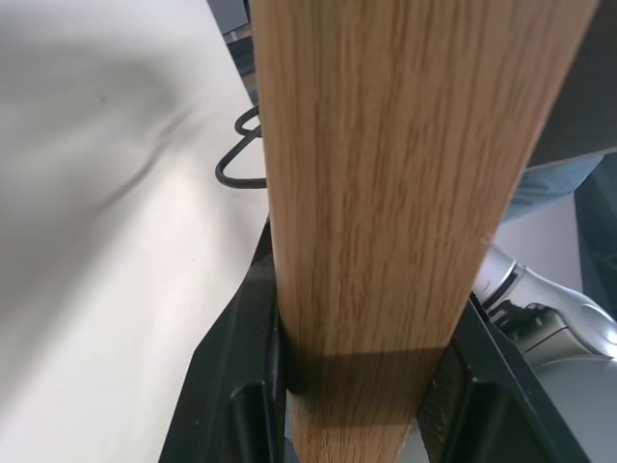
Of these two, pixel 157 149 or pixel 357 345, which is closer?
pixel 357 345

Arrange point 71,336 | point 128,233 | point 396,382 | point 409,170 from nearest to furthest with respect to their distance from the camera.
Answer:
point 409,170 → point 396,382 → point 71,336 → point 128,233

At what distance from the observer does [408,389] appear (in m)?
0.07

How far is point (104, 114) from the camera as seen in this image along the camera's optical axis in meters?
0.26

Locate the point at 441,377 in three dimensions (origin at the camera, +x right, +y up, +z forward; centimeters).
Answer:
(2.3, -2.5, 6.4)

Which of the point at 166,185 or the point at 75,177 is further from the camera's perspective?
the point at 166,185

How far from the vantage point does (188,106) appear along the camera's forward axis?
0.38 m

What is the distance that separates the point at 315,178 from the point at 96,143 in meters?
0.25

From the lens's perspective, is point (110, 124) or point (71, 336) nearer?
point (71, 336)

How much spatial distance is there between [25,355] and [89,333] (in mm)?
34

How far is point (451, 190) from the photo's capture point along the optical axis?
0.159 ft

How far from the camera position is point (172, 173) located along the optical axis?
1.048 feet

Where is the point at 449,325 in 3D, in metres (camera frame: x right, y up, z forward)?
(0.022, -0.015, 0.060)

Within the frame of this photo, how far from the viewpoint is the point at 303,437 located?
8.6cm

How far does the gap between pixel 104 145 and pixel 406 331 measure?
260 mm

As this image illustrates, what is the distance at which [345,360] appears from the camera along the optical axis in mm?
64

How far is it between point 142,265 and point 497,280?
272 millimetres

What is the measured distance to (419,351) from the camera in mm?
63

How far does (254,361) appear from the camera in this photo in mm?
57

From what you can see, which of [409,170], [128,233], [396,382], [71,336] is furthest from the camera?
[128,233]

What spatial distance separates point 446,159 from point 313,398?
1.99 inches

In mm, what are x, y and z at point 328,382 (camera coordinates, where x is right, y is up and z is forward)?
(3, -27, 68)
